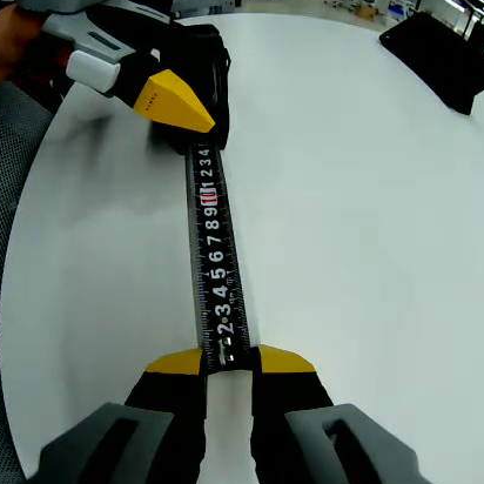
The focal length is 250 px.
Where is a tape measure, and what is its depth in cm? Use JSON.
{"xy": [219, 293], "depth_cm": 11.6}
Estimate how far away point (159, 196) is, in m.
0.17
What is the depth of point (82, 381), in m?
0.11
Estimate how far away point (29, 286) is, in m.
0.14
